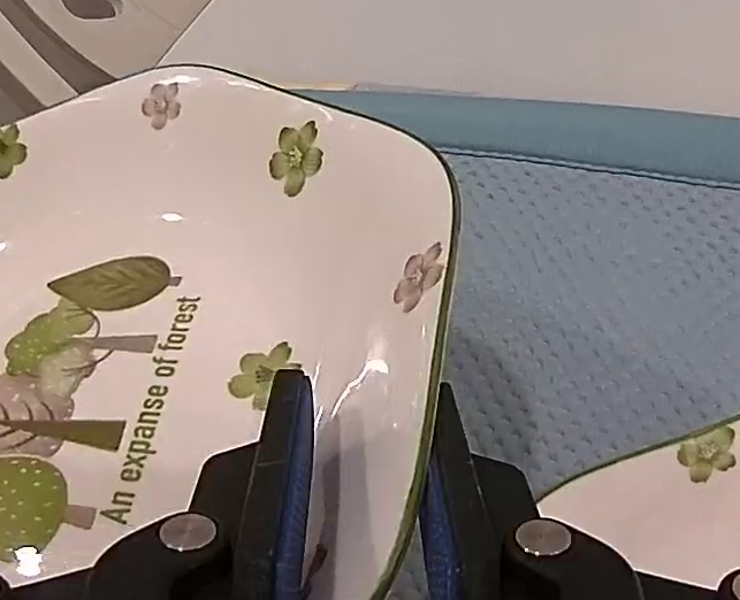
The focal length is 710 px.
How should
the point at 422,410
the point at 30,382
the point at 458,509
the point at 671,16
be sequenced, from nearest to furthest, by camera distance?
the point at 458,509
the point at 422,410
the point at 30,382
the point at 671,16

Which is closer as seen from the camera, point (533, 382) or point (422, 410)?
point (422, 410)

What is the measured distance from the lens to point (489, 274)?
0.809 feet

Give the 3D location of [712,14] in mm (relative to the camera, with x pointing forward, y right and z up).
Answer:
(309, 176, 140)

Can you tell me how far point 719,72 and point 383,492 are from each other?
27.1 cm

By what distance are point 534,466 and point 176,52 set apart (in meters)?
0.349

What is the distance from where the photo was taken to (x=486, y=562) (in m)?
0.077

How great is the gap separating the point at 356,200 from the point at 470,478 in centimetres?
7.6

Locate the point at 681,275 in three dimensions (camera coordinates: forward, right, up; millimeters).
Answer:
(225, 106, 6)

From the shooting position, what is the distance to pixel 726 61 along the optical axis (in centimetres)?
28.7

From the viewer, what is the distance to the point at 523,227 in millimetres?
253

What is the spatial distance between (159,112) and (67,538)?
4.51 inches

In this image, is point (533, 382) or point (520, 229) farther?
point (520, 229)

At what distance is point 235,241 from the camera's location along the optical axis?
0.170 metres

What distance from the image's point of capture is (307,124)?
164 millimetres

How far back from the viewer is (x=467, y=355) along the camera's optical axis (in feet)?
0.761

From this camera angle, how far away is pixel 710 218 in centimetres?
23.2

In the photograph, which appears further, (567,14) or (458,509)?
(567,14)

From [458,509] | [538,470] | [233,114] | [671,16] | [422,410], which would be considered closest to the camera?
[458,509]

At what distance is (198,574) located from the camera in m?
0.075

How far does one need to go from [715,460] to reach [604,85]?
19.2cm

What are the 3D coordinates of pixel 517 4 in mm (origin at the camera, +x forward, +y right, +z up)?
(354, 81, 158)

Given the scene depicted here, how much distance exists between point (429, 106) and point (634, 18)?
0.125 metres
